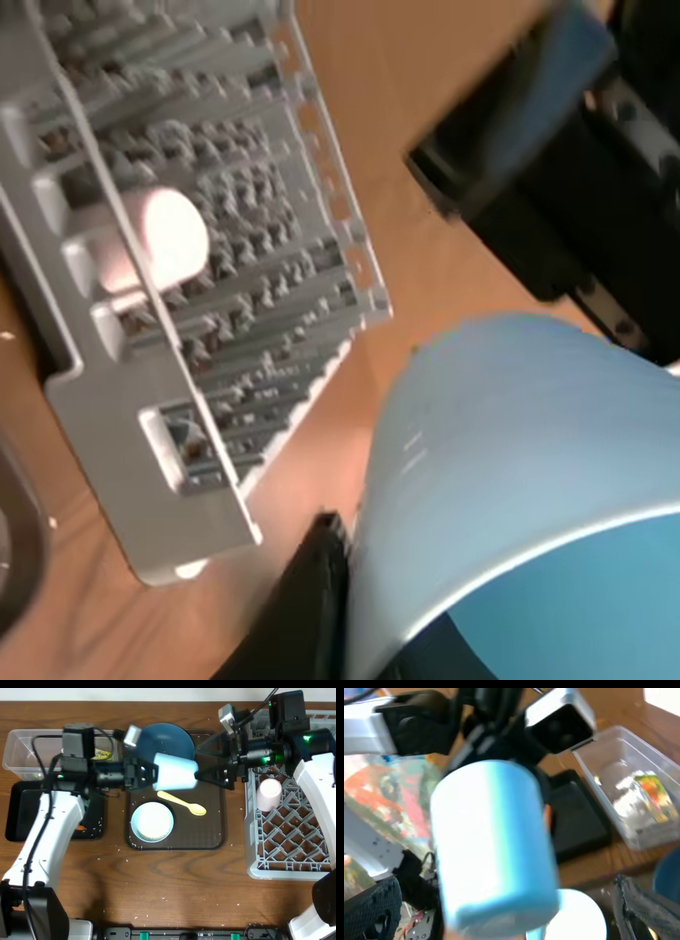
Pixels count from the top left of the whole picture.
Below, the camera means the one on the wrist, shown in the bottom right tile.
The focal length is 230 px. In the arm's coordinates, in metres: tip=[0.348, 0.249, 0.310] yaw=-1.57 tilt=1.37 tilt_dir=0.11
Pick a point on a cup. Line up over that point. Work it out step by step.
Cup: at (497, 849)
Spot straight below the gripper: (508, 904)
Gap right in the image ≈ 0.001 m
Gap up in the image ≈ 0.022 m
Image right, in the arm's axes = (cos(yaw), sin(yaw)) = (cos(-1.57), sin(-1.57)) = (0.001, -1.000)
Image up, in the arm's axes = (-sin(yaw), cos(yaw)) = (1.000, 0.001)
Move = gap right × image right + gap up × image up = 0.001 × (0.001, -1.000) + 0.022 × (1.000, 0.001) = (0.022, -0.001) m
New position = tip + move = (0.348, 0.249) + (0.022, -0.001) = (0.370, 0.248) m
Distance to move = √(0.022² + (-0.001)²) = 0.022 m
Lined up before the move (within 0.02 m)? 0.022 ≥ 0.02, so no
